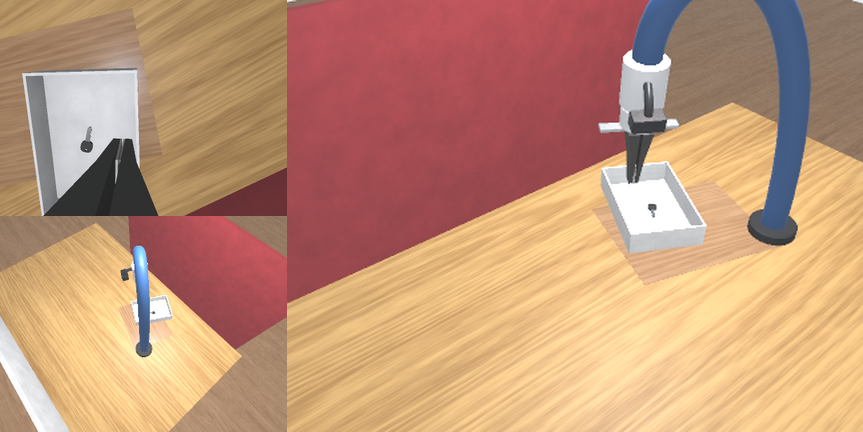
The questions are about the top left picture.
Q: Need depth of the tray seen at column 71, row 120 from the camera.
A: ~27.6 centimeters.
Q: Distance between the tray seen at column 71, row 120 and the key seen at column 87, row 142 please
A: ~4.3 centimeters.
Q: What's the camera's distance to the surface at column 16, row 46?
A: ~24.5 centimeters.
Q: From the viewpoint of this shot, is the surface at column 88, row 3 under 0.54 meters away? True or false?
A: True.
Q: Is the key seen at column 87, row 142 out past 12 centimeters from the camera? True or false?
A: True.
